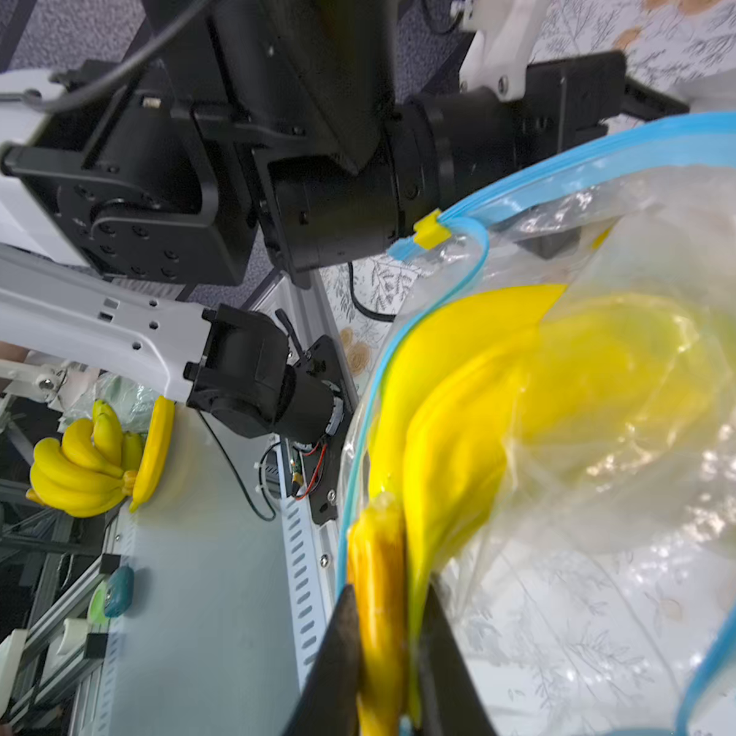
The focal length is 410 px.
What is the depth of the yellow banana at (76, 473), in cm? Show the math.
Actual span ≈ 11.5 cm
Edges: (34, 449), (106, 491)
Span in pixels = √((106 - 34)² + (491 - 449)²) = 83 px
Depth = focal length · actual span / span in pixels = 410 · 11.5 / 83 = 56.8 cm
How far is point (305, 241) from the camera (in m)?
0.172
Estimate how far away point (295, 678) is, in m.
0.327
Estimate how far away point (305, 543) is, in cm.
37.7
